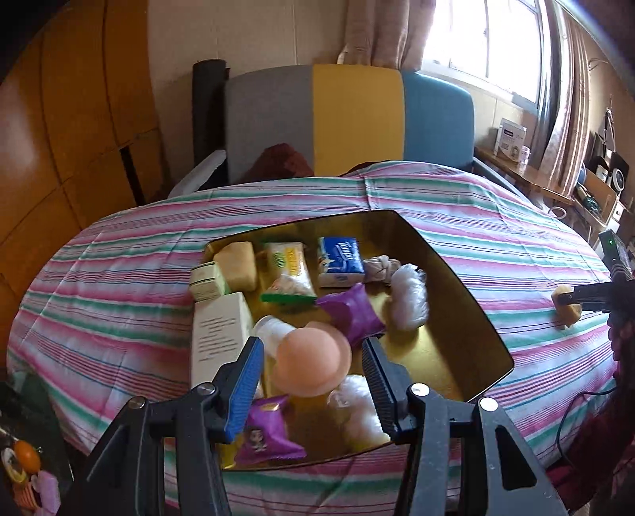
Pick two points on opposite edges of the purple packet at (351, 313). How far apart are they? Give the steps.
Actual size ≈ 4.3 cm
Opposite edges: (331, 324), (371, 304)
Apparent size = √((371 - 331)² + (324 - 304)²) = 45 px
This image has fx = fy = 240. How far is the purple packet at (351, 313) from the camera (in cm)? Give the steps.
Depth = focal length × actual size / apparent size = 240 × 4.3 / 45 = 22.9 cm
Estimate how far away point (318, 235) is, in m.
0.347
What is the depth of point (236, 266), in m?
0.279
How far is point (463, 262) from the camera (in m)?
0.340
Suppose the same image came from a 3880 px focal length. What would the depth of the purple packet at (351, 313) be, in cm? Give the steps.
Depth = focal length × actual size / apparent size = 3880 × 4.3 / 45 = 370.8 cm
